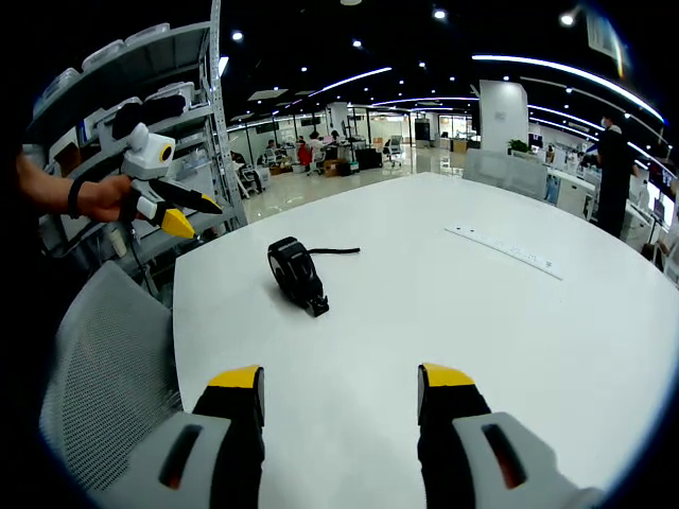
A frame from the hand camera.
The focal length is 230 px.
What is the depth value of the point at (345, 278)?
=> 0.362 metres.
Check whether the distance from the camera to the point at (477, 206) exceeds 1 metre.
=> No.
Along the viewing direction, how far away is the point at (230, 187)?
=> 0.944 metres.
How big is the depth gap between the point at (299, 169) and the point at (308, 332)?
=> 5.096 metres.
